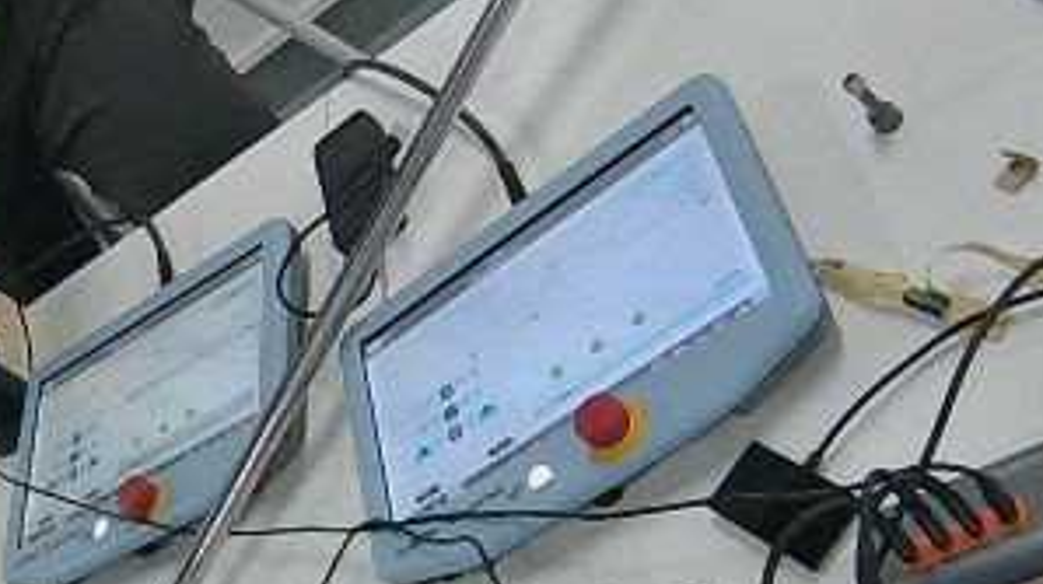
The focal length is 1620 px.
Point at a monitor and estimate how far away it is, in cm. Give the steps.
Position in the image: (642, 295)
Endpoints: (361, 482), (779, 200)
Size in pixels = sqrt((779 - 361)**2 + (482 - 200)**2) = 504 px
Physical size ~ 29.5 cm
Depth = focal length * physical size / size in pixels = 1620 * 29.5 / 504 = 94.8 cm
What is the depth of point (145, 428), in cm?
119.8
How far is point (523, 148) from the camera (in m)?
1.08
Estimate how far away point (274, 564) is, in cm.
106.5
